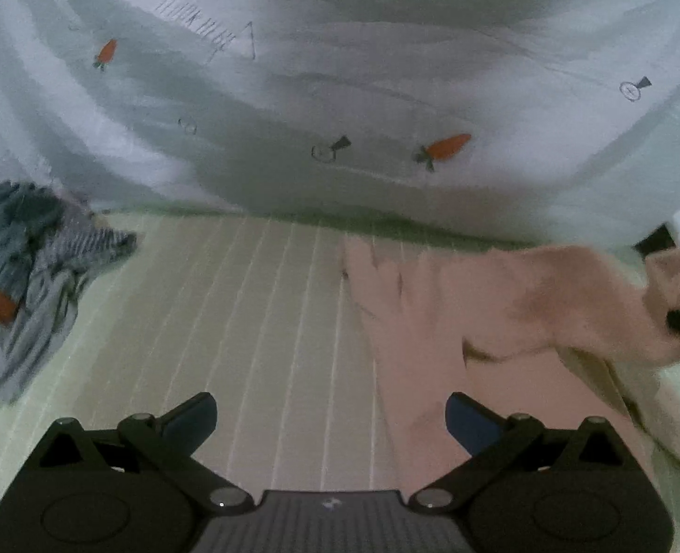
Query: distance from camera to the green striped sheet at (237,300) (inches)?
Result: Approximately 15.0 in
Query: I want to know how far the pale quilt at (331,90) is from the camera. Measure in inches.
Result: Approximately 13.7 in
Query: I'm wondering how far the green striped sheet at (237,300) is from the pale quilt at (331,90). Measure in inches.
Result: Approximately 10.2 in
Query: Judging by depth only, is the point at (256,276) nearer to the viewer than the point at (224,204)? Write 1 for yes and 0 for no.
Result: 1
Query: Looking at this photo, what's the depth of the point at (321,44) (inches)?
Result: Approximately 12.4 in
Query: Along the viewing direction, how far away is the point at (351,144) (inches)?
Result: Approximately 15.3 in
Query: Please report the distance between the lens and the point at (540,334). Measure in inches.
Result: Approximately 13.3 in
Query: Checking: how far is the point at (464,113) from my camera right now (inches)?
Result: Approximately 13.6 in
